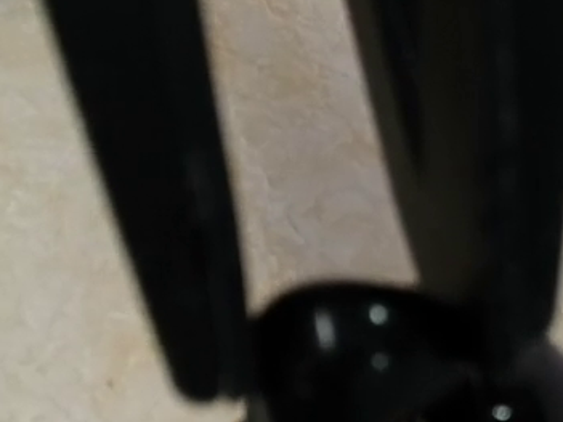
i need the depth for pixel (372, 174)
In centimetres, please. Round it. about 49 cm
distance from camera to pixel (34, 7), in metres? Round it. about 0.50 m
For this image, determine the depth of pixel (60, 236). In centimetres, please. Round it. about 38 cm
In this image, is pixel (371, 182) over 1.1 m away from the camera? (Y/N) N
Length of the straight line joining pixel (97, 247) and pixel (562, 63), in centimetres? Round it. about 35 cm
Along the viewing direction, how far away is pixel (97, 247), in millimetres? about 382 mm
